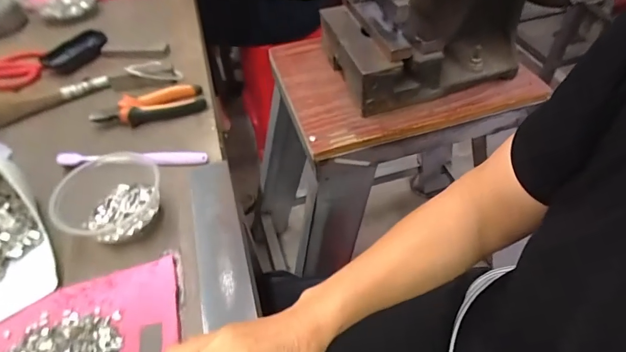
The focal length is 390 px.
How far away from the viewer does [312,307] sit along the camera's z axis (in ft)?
1.066

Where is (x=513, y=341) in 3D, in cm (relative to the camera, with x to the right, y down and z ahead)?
(16.1, 13.3, 30.4)

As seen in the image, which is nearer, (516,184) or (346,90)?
(516,184)

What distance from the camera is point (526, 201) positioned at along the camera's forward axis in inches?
13.01

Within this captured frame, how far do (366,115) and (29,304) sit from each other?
0.460 meters

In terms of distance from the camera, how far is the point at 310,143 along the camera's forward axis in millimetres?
559

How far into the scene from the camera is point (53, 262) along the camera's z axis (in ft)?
1.320

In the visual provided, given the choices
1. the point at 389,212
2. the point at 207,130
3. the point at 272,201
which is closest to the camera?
the point at 207,130

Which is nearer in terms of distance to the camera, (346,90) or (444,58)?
(444,58)

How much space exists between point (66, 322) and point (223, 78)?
159.1cm

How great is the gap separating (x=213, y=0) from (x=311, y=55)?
1.881 feet

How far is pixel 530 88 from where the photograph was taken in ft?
1.968

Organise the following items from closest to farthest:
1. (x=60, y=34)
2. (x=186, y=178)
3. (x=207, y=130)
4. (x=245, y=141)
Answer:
(x=186, y=178)
(x=207, y=130)
(x=60, y=34)
(x=245, y=141)

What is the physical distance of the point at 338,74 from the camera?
26.21 inches

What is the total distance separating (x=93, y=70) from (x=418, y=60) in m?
0.525

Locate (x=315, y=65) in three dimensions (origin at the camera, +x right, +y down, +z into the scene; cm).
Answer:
(0.5, -19.8, 68.8)

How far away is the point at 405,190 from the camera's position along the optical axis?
4.157 ft

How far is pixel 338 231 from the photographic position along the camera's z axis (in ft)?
2.293

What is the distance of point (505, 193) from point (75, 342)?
39.2 centimetres

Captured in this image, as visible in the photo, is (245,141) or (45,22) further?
(245,141)

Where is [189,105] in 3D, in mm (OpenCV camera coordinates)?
(-176, -101, 559)

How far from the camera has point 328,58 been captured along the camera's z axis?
688mm

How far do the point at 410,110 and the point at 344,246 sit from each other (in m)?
0.292
